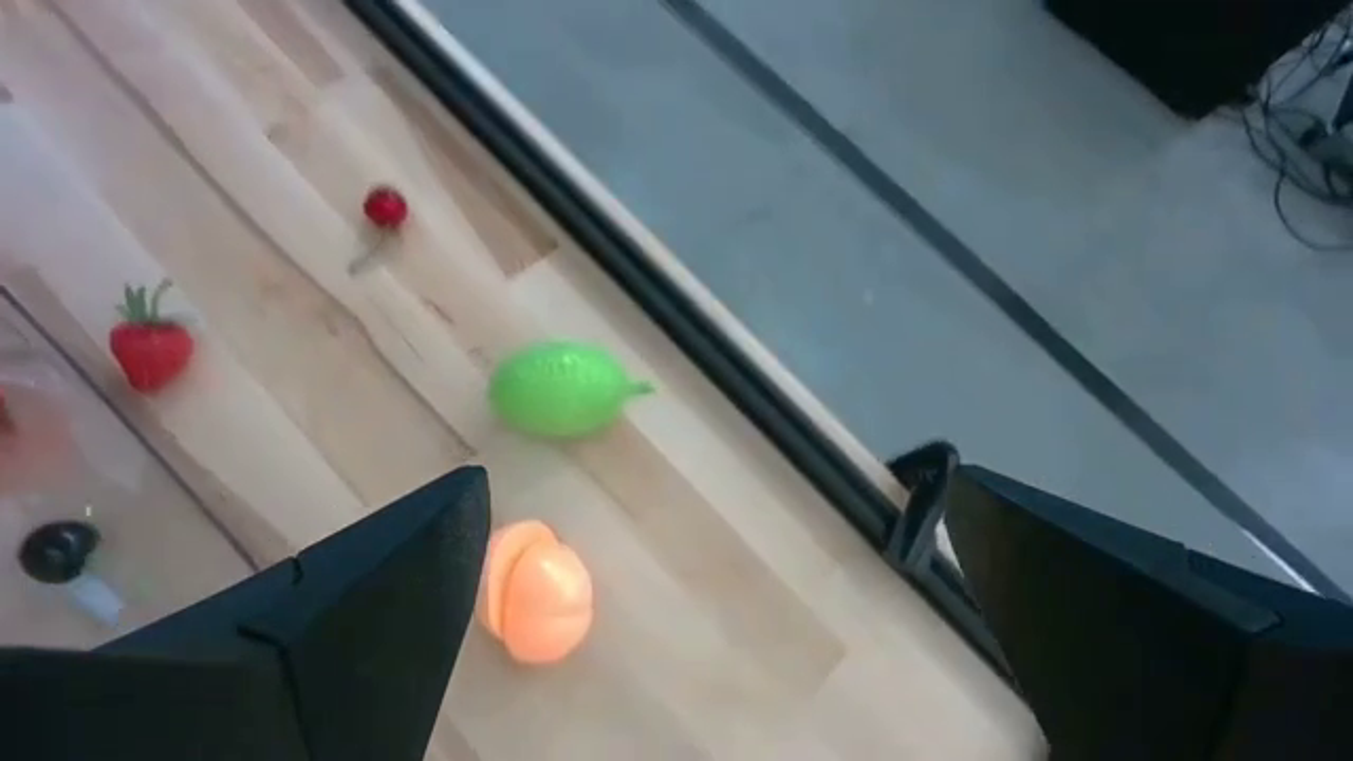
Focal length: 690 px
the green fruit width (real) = 5 cm
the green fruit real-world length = 8 cm
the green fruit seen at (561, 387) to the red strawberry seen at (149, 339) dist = 19 cm
